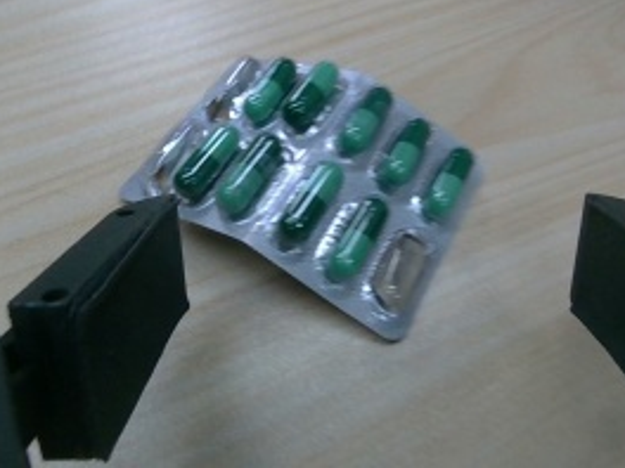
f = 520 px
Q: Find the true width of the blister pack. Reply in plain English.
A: To fit around the blister pack, the fingers should spread 7.6 cm.
